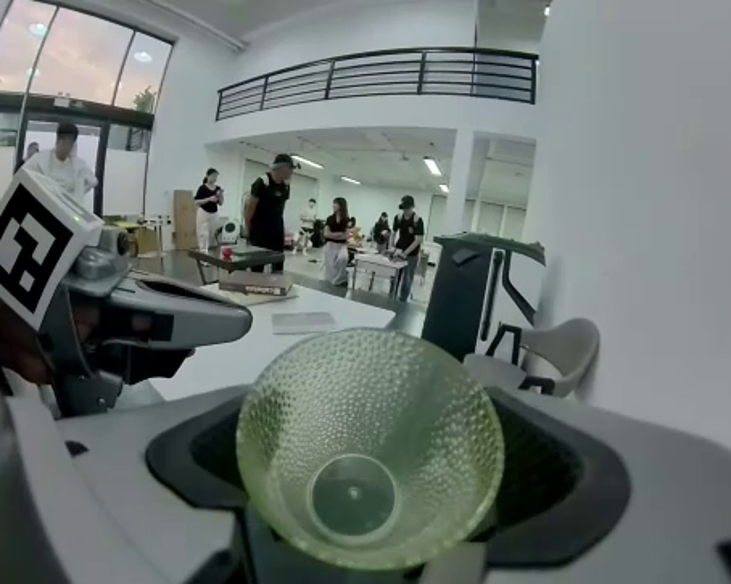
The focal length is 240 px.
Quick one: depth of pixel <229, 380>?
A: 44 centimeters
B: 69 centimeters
A
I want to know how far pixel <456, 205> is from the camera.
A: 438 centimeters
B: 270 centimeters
B
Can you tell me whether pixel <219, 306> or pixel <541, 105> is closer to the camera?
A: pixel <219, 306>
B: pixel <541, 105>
A
